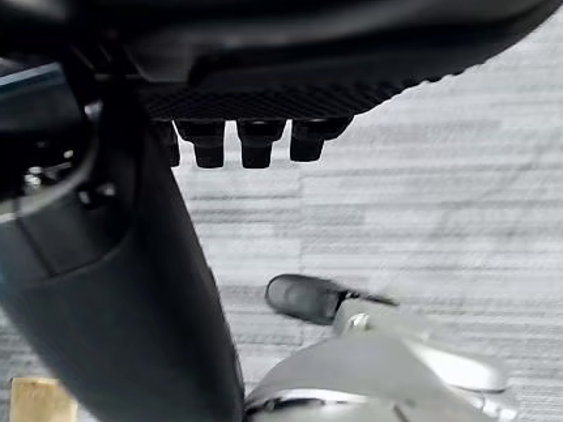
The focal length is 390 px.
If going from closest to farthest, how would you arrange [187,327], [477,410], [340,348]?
1. [187,327]
2. [477,410]
3. [340,348]

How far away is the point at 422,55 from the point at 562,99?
748 mm

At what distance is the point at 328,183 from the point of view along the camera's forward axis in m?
0.651

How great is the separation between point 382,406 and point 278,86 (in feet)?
0.329

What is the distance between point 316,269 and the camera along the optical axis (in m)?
0.623

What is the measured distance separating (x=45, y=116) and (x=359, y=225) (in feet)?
2.000

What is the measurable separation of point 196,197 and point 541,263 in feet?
1.727

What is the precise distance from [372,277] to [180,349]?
585 mm

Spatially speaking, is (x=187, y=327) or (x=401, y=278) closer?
(x=187, y=327)

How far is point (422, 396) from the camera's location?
13.3 centimetres

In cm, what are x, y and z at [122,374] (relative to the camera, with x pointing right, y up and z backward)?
(-2.4, -2.5, -5.6)

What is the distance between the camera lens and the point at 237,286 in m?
0.620

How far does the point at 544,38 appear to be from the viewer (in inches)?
27.33

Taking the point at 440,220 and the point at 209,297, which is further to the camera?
the point at 440,220

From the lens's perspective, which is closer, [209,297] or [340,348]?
[209,297]

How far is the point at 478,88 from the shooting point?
0.680m

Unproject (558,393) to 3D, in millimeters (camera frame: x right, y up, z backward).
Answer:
(388, -260, -589)

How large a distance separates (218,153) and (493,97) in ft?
2.122

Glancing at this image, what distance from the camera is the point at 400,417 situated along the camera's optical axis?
115mm

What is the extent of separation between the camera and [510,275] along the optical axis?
0.618m

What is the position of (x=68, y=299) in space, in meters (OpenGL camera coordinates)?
(-0.026, -0.011, -0.046)

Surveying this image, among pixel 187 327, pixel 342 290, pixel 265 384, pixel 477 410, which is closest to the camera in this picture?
pixel 187 327

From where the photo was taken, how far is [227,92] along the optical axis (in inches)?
2.56
